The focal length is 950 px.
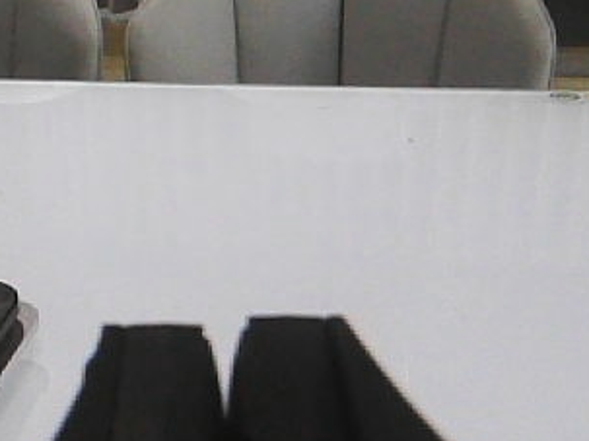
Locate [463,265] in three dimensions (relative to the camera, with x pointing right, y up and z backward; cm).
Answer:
(9.8, -2.5, -57.8)

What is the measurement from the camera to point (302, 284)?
0.555 meters

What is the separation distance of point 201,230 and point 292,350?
0.509 m

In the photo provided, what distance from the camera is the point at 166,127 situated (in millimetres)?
789

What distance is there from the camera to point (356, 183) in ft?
2.249

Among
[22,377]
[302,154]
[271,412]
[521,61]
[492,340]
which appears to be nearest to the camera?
[271,412]

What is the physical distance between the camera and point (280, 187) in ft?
2.225

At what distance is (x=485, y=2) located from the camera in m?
1.051

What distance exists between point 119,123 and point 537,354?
0.429 metres

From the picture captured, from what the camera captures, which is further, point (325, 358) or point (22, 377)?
point (22, 377)

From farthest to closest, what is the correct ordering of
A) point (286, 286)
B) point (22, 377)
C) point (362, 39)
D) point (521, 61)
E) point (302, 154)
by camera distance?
point (362, 39) → point (521, 61) → point (302, 154) → point (286, 286) → point (22, 377)

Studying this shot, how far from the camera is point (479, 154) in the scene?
2.411ft

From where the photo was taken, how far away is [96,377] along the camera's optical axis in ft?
0.332

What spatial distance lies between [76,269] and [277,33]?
0.648m

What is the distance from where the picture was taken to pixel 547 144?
0.751 meters

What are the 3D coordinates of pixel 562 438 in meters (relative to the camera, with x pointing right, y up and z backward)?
(0.115, -0.093, -0.441)

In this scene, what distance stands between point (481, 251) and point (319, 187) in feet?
0.435

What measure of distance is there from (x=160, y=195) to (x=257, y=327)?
0.555 m

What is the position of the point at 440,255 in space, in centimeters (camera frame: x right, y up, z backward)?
(8.6, -2.0, -58.8)

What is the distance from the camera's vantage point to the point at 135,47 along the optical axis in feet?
3.553

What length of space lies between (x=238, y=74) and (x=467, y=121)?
1.393 feet

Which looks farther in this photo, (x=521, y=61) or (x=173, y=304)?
(x=521, y=61)
